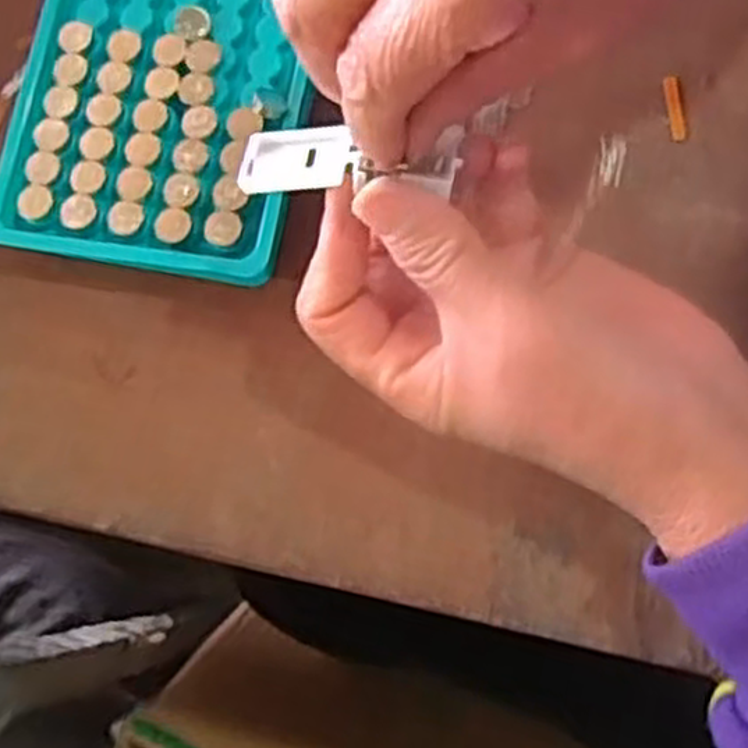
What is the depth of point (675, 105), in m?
0.331
